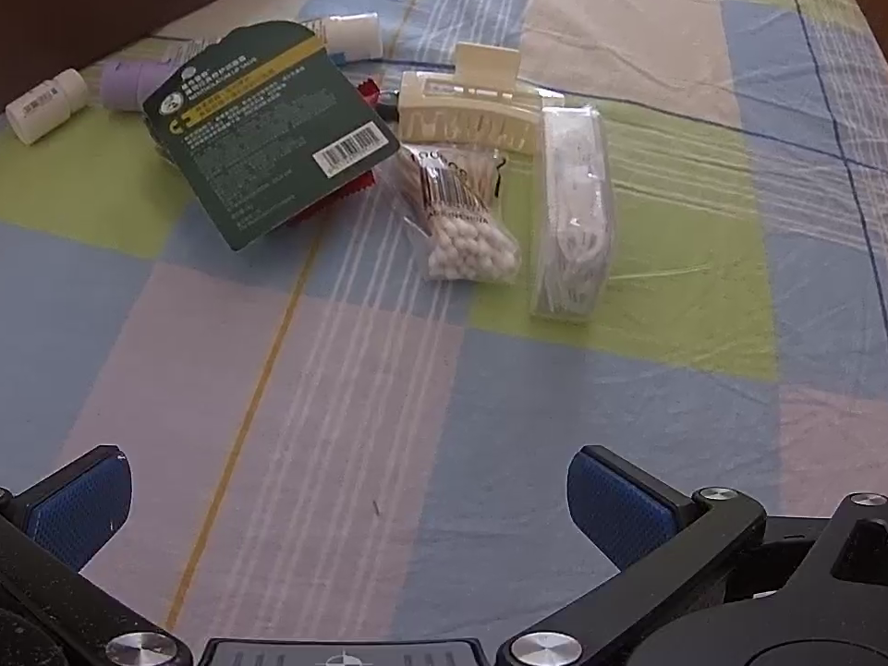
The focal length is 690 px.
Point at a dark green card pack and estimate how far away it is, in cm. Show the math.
Position in the image: (267, 127)
Opposite edges: (185, 179), (343, 74)
Span in pixels = sqrt((343 - 185)**2 + (179 - 74)**2) = 190 px
Actual span ~ 8.9 cm
Distance = focal length * actual span / span in pixels = 690 * 8.9 / 190 = 32.3 cm
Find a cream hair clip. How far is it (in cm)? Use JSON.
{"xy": [470, 104], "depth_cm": 33.7}
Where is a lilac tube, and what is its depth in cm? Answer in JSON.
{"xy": [128, 83], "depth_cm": 36.4}
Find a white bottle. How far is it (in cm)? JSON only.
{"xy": [47, 106], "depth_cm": 36.4}
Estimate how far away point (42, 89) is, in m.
0.365
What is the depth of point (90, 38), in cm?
40.4
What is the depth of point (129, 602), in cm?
23.0
